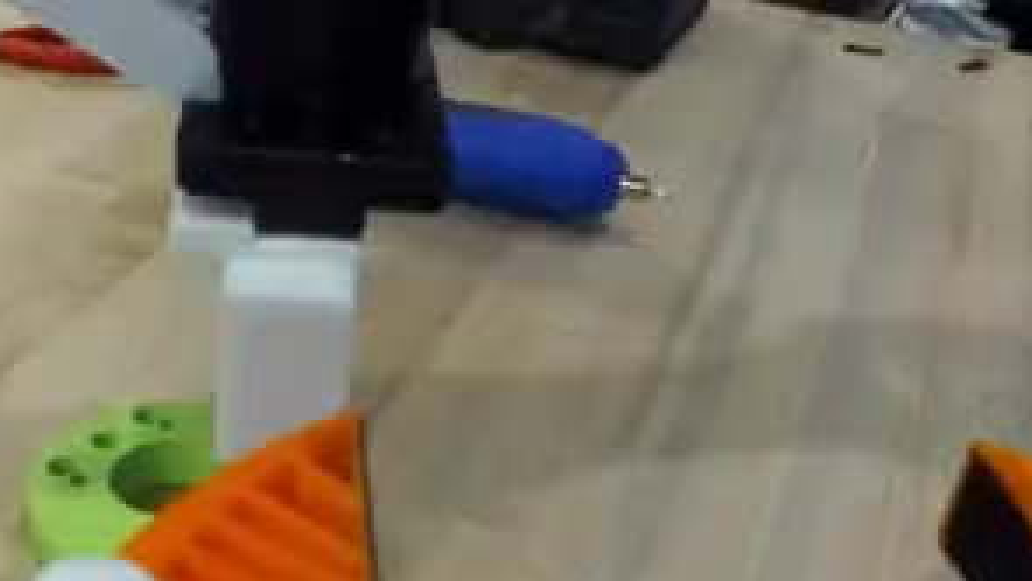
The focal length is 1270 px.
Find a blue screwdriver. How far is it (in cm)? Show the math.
Location: (543, 173)
Edges: (542, 217), (562, 120)
Apparent size = sqrt((562 - 542)**2 + (217 - 120)**2) = 99 px
Actual size ~ 4.5 cm
Depth = focal length * actual size / apparent size = 1270 * 4.5 / 99 = 57.7 cm
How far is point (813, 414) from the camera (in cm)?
50.5
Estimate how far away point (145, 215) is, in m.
0.60
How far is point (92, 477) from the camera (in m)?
0.41
